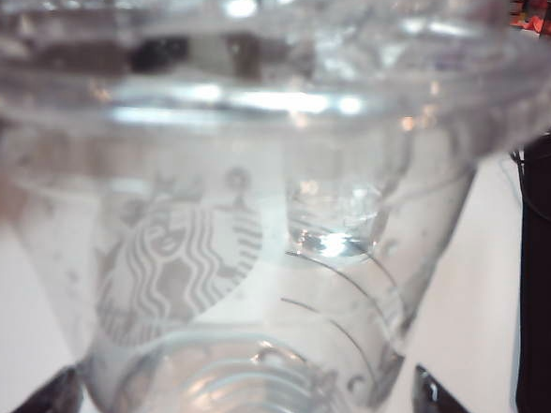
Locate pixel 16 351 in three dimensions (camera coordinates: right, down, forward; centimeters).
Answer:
(-11.5, 6.5, 19.2)

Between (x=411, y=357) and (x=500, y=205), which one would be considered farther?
(x=500, y=205)

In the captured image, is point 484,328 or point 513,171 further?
point 513,171

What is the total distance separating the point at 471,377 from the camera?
7.20 inches

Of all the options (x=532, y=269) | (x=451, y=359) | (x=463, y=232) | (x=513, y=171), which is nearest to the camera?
(x=451, y=359)

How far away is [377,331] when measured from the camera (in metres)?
0.204

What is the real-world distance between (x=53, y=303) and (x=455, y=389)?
195mm

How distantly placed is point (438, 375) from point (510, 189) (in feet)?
0.715

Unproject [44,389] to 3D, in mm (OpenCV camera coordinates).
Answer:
(-47, 37, 87)

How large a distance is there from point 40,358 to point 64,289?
1.63 inches

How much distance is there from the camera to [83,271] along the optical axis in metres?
0.226

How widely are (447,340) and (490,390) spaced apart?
29 millimetres

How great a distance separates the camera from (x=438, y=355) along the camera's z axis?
19.4 cm

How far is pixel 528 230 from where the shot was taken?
28.1cm

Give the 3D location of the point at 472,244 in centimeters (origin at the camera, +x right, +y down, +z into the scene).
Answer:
(12.8, 2.5, 27.4)

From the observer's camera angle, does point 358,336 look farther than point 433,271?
No

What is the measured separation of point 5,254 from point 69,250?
0.162 ft

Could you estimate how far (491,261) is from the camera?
25.8 cm

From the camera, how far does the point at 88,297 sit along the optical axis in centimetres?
21.5

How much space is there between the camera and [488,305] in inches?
8.80

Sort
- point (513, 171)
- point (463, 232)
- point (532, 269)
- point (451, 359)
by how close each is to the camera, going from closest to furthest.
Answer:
point (451, 359)
point (532, 269)
point (463, 232)
point (513, 171)

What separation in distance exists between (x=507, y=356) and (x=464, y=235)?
0.348 feet

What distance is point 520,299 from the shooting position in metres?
0.225
